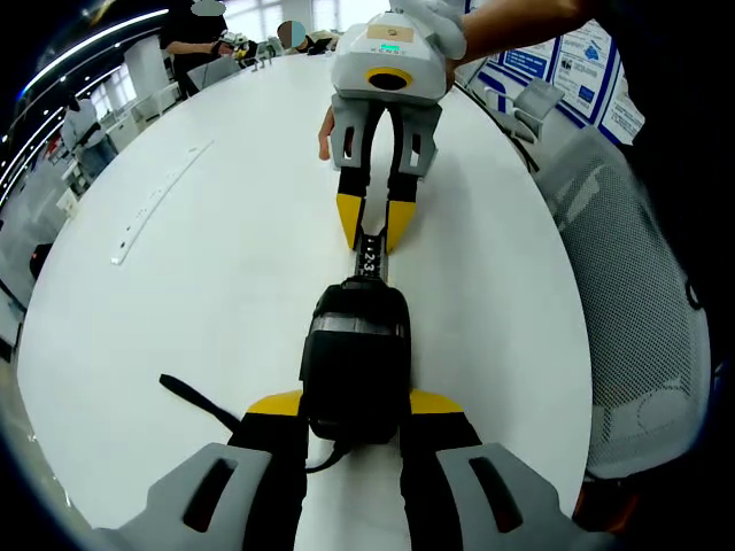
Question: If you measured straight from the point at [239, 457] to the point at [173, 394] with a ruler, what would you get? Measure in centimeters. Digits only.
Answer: 17

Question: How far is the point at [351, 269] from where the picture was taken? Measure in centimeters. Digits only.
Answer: 21

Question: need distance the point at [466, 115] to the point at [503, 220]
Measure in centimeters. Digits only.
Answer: 36

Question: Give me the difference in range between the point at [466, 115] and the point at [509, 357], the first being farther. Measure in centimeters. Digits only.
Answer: 25

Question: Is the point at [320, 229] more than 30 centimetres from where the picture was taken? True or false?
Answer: false

